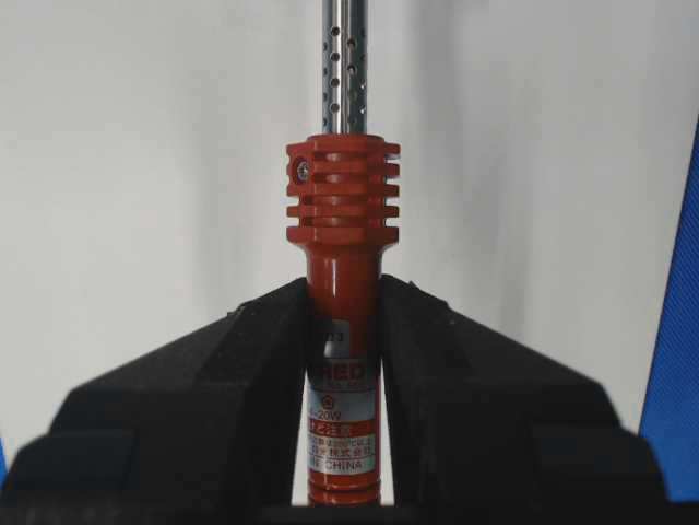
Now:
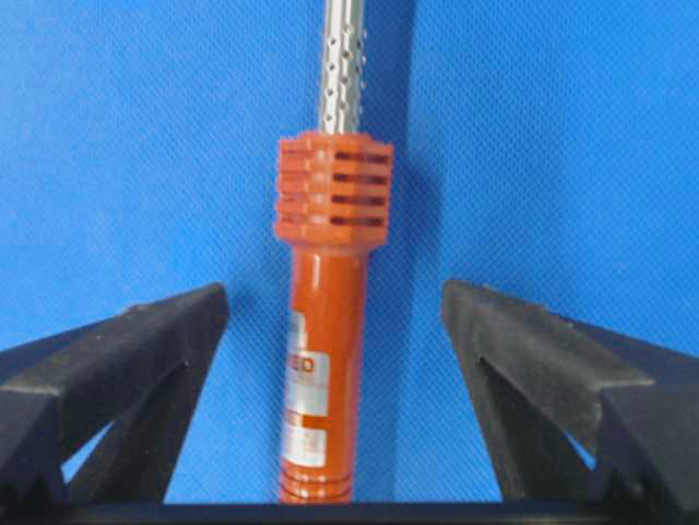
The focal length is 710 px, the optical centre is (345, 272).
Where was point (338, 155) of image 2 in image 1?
moved
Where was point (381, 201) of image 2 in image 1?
moved
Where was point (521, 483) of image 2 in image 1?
on the gripper
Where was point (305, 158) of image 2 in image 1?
moved
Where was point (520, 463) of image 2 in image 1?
on the gripper
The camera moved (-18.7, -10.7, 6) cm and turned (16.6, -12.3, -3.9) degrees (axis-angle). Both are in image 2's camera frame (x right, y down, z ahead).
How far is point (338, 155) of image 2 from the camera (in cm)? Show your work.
Same point in image 1: it moved, so can't triangulate
Depth ≈ 14.8 cm
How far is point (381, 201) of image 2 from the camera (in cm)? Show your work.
Same point in image 1: it moved, so can't triangulate
Depth ≈ 15.5 cm
